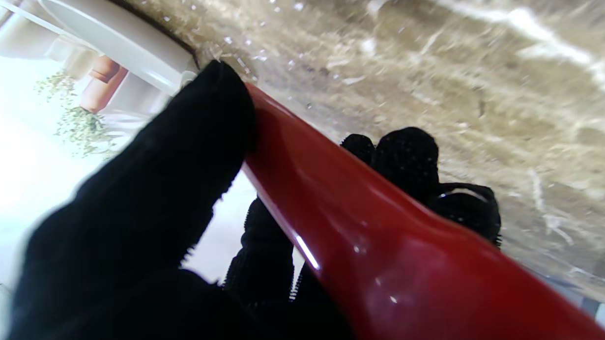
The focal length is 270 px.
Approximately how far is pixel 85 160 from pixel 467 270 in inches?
36.16

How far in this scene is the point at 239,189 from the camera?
2.282 feet

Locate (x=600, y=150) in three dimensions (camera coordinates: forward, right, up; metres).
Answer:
(0.130, 0.150, 0.010)

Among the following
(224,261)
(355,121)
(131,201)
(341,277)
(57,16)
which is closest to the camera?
(131,201)

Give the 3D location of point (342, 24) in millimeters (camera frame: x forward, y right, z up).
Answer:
(144, 22, 78)

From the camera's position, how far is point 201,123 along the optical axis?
0.067 meters

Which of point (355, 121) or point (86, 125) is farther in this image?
point (86, 125)

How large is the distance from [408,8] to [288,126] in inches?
3.06

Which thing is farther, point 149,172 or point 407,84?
point 407,84

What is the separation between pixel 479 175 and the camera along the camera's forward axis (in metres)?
0.231

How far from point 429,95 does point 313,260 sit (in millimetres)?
132

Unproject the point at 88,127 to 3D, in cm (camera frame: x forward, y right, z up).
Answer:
(75.1, -59.6, 11.7)

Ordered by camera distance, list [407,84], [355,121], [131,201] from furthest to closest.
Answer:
[355,121]
[407,84]
[131,201]

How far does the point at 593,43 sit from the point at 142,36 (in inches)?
13.03

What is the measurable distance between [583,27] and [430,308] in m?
0.103

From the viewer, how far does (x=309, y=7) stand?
145 millimetres

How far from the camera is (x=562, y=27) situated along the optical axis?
8.9 centimetres

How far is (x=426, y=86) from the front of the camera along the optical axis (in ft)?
0.513

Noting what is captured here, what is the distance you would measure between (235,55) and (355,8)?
16.4 cm

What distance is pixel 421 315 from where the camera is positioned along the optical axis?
0.063 meters

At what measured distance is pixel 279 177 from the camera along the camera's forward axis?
0.088 metres

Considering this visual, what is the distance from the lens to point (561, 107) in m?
0.119

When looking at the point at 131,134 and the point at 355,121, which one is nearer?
the point at 355,121
